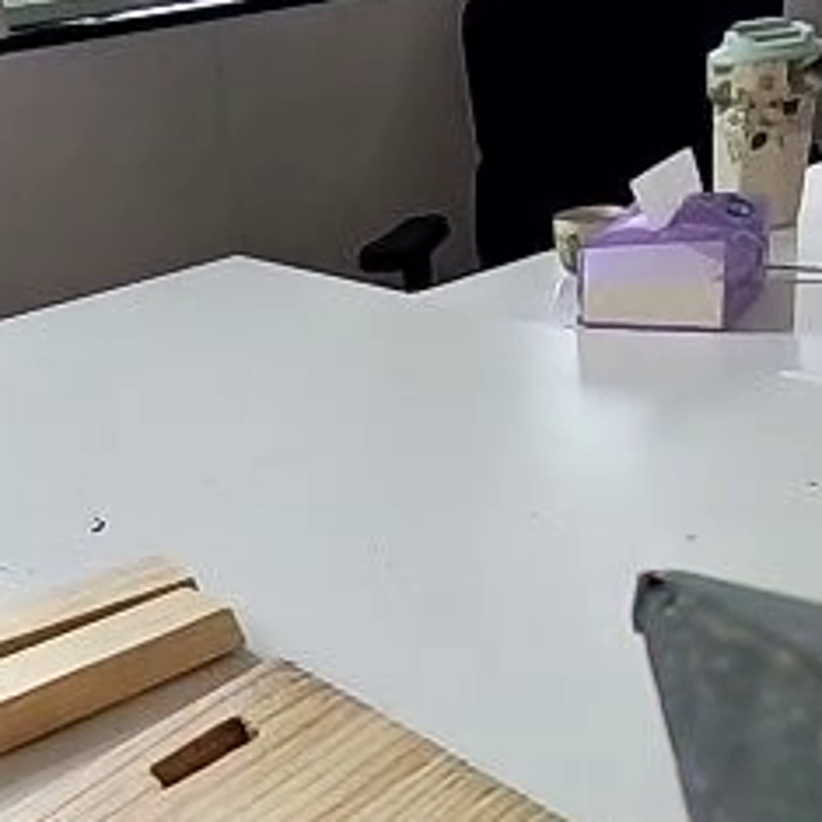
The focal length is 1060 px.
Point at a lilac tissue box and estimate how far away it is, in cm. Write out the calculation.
Position in the image: (687, 271)
Opposite edges: (583, 257), (765, 264)
Span in the image = √((765 − 583)² + (264 − 257)²) = 182 px
True span ≈ 12.2 cm
Depth = focal length × true span ÷ span in the image = 1060 × 12.2 ÷ 182 = 71.1 cm
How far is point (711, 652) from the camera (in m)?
0.09
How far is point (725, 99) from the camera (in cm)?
84.9
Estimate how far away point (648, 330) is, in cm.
70.0
